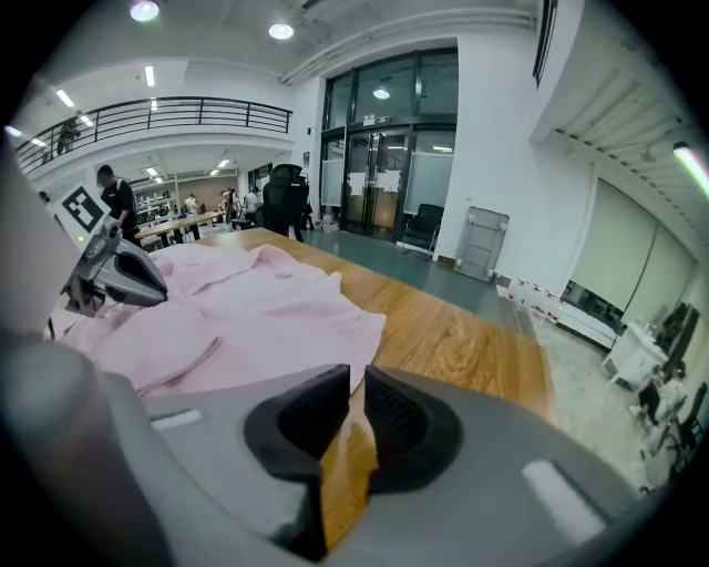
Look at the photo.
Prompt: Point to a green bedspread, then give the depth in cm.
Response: There isn't a green bedspread in this view.

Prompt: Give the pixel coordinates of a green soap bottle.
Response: I can't tell, because I don't see any green soap bottle.

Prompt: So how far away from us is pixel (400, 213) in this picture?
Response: 339 centimetres

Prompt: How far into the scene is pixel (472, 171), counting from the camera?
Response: 207 centimetres

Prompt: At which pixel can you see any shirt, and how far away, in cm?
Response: (256, 311), 20 centimetres

